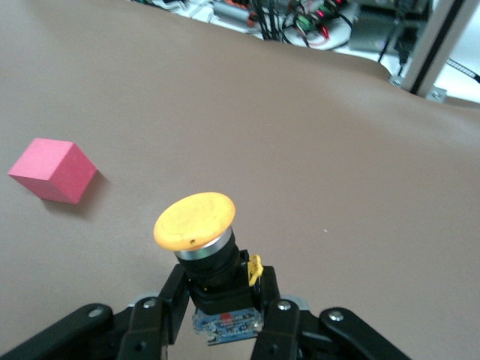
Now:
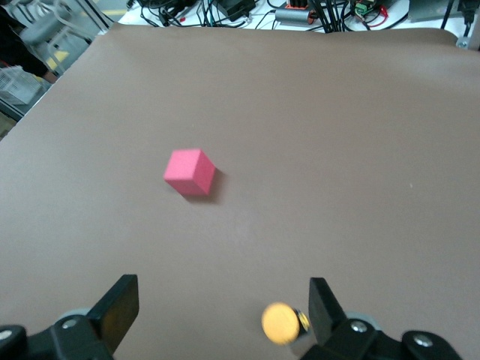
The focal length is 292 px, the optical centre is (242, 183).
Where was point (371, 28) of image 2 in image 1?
[311, 46]
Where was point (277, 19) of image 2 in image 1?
[215, 13]
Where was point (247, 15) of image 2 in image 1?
[184, 1]
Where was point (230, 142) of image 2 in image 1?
[125, 141]
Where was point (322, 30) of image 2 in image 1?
[260, 36]
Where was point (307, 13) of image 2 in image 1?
[247, 13]
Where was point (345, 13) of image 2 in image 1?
[286, 24]
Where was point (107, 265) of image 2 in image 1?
out of view
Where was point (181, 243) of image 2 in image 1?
[19, 268]
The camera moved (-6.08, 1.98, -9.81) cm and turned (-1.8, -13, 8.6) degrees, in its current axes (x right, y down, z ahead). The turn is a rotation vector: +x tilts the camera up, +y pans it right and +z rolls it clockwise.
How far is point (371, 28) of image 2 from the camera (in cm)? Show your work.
Match in image 1: (311, 46)
Lens distortion: small
With the camera's turn undone = (311, 46) rotated by (1.8, 13, -8.6) degrees = (363, 9)
Shift in y = 9 − 28 = -19 px
Pixels from centre = 9 − 183 = -174 px
Depth = (focal length × move down − pixels from centre × move ahead) ÷ shift = (292 × 1.98 − (-174) × (-9.81)) ÷ (-19) = (578.16 − 1706.94) ÷ (-19) = -1128.78 ÷ (-19) = 59.4 cm
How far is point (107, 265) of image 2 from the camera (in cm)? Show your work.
Match in image 1: out of view, so can't triangulate
Depth by eye ≈ 52.4 cm
